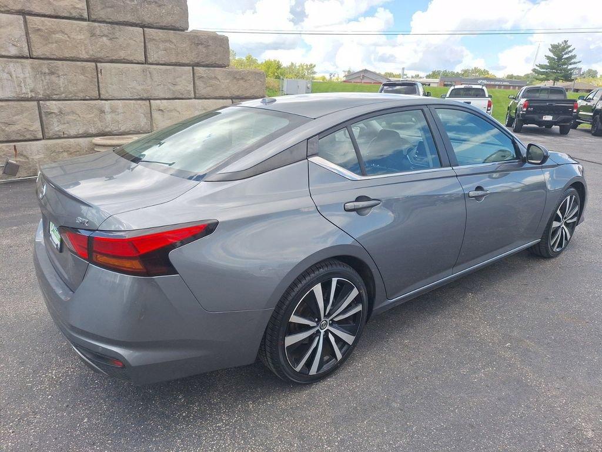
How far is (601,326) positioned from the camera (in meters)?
3.24

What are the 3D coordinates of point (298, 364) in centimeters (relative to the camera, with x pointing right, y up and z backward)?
(-1, -76, -243)

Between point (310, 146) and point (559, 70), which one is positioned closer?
point (310, 146)

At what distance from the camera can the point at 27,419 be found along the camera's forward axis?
221 cm

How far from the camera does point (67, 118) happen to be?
7402 millimetres

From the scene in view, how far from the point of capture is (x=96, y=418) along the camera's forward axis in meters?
2.24

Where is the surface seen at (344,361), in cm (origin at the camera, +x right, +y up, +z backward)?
(26, -81, -266)

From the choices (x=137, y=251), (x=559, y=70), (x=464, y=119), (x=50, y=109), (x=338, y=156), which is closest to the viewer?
(x=137, y=251)

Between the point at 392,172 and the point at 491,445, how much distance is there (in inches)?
62.1

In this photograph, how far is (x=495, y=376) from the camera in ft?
8.69

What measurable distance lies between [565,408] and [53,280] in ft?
9.16

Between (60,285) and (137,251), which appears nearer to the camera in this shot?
(137,251)

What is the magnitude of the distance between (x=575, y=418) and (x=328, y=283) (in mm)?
1467

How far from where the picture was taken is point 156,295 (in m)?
1.88

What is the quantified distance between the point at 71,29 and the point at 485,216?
7.04 m

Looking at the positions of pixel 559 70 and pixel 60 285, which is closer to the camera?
pixel 60 285

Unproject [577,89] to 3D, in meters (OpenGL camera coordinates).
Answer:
(46.78, 23.12, -74.88)

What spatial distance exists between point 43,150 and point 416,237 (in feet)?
22.2

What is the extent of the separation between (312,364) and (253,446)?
1.81ft

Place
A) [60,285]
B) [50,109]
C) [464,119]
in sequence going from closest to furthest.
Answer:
[60,285], [464,119], [50,109]

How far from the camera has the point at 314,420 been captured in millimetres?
2273

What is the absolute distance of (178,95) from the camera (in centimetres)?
859

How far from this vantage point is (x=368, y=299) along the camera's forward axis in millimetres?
2783
